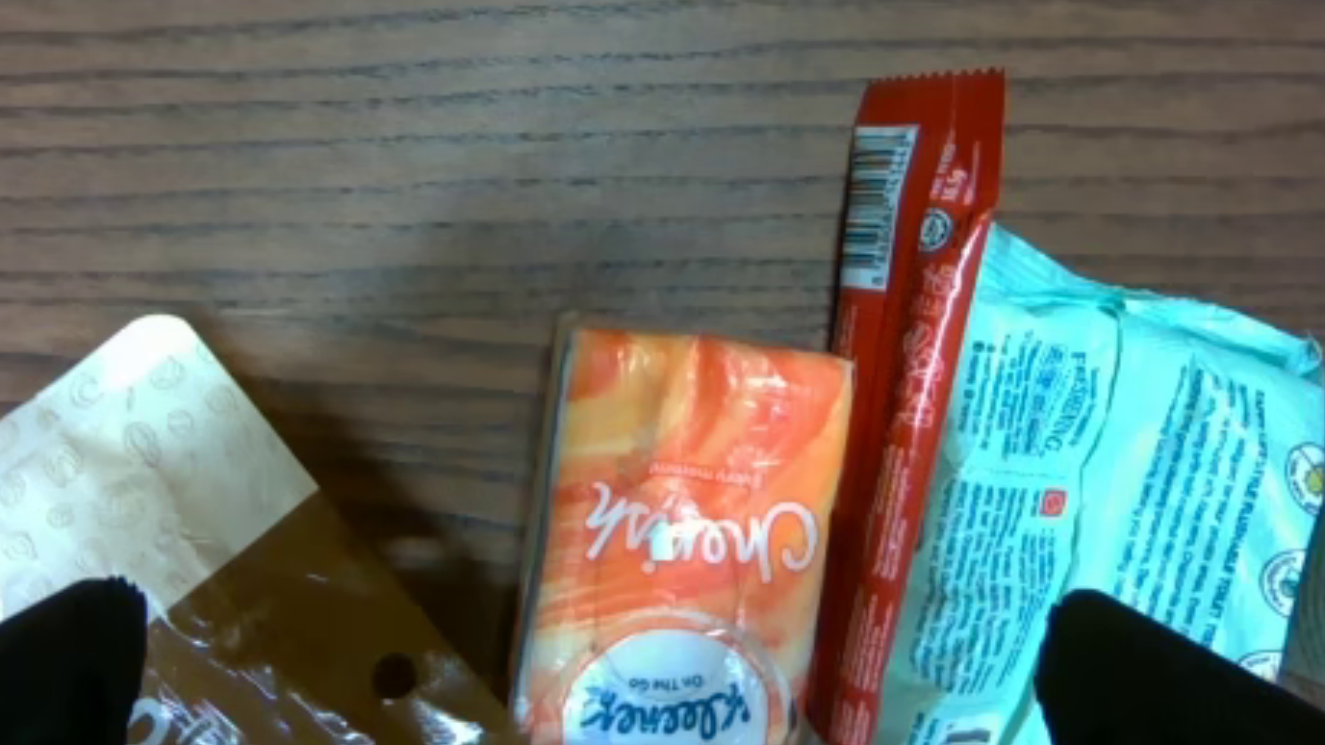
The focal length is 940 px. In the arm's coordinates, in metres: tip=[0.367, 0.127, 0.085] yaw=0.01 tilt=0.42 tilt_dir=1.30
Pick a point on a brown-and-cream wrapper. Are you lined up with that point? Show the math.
Brown-and-cream wrapper: at (134, 480)
Spot straight below the gripper: (551, 485)
Error right in the picture ~ -0.072 m
Error up in the picture ~ 0.000 m
Picture right, in the arm's axes = (cos(yaw), sin(yaw)) = (cos(0.01), sin(0.01)) = (1.000, 0.010)
Picture up, in the arm's axes = (-sin(yaw), cos(yaw)) = (-0.010, 1.000)
Move = error right * picture right + error up * picture up = -0.072 * (1.000, 0.010) + 0.000 * (-0.010, 1.000) = (-0.072, -0.001) m
Target = tip + move = (0.367, 0.127) + (-0.072, -0.001) = (0.295, 0.126) m
Distance to move = sqrt((-0.072)**2 + (-0.001)**2) = 0.072 m
Lined up (within 0.02 m)? 0.072 >= 0.02, so no
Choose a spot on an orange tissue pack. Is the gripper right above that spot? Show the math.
Orange tissue pack: at (694, 437)
Spot straight below the gripper: (551, 485)
Error right in the picture ~ 0.024 m
Error up in the picture ~ 0.008 m
Picture right, in the arm's axes = (cos(yaw), sin(yaw)) = (cos(0.01), sin(0.01)) = (1.000, 0.010)
Picture up, in the arm's axes = (-sin(yaw), cos(yaw)) = (-0.010, 1.000)
Move = error right * picture right + error up * picture up = 0.024 * (1.000, 0.010) + 0.008 * (-0.010, 1.000) = (0.024, 0.008) m
Target = tip + move = (0.367, 0.127) + (0.024, 0.008) = (0.391, 0.135) m
Distance to move = sqrt(0.024**2 + 0.008**2) = 0.025 m
Lined up (within 0.02 m)? 0.025 >= 0.02, so no
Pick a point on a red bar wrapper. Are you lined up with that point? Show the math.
Red bar wrapper: at (930, 119)
Spot straight below the gripper: (551, 485)
Error right in the picture ~ 0.070 m
Error up in the picture ~ 0.065 m
Picture right, in the arm's axes = (cos(yaw), sin(yaw)) = (cos(0.01), sin(0.01)) = (1.000, 0.010)
Picture up, in the arm's axes = (-sin(yaw), cos(yaw)) = (-0.010, 1.000)
Move = error right * picture right + error up * picture up = 0.070 * (1.000, 0.010) + 0.065 * (-0.010, 1.000) = (0.069, 0.066) m
Target = tip + move = (0.367, 0.127) + (0.069, 0.066) = (0.436, 0.193) m
Distance to move = sqrt(0.069**2 + 0.066**2) = 0.095 m
Lined up (within 0.02 m)? 0.095 >= 0.02, so no
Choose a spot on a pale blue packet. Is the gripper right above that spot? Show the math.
Pale blue packet: at (1130, 463)
Spot straight below the gripper: (551, 485)
Error right in the picture ~ 0.105 m
Error up in the picture ~ 0.002 m
Picture right, in the arm's axes = (cos(yaw), sin(yaw)) = (cos(0.01), sin(0.01)) = (1.000, 0.010)
Picture up, in the arm's axes = (-sin(yaw), cos(yaw)) = (-0.010, 1.000)
Move = error right * picture right + error up * picture up = 0.105 * (1.000, 0.010) + 0.002 * (-0.010, 1.000) = (0.105, 0.003) m
Target = tip + move = (0.367, 0.127) + (0.105, 0.003) = (0.472, 0.130) m
Distance to move = sqrt(0.105**2 + 0.003**2) = 0.105 m
Lined up (within 0.02 m)? 0.105 >= 0.02, so no
